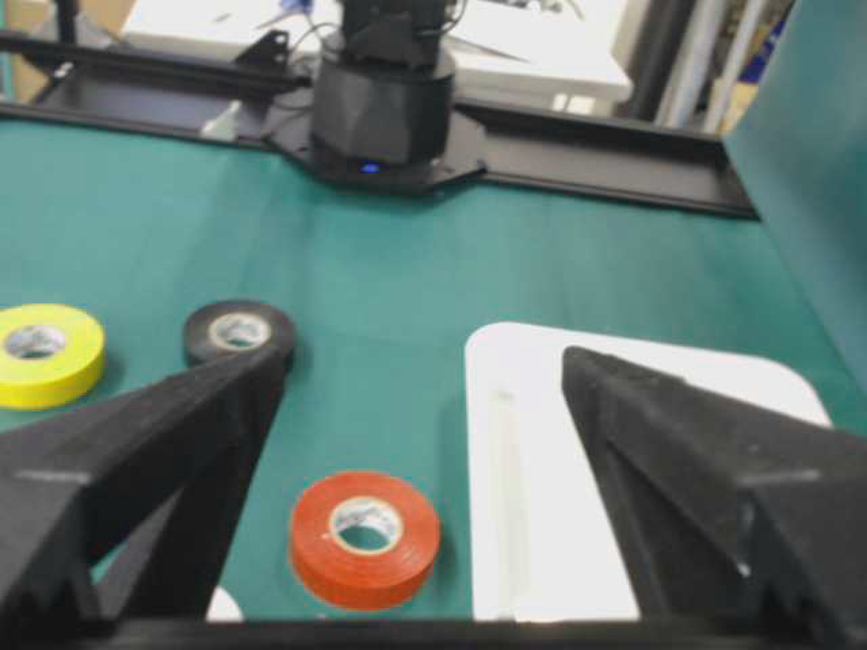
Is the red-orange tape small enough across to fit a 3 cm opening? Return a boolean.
false

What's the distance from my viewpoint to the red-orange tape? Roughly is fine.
Depth: 41 cm.

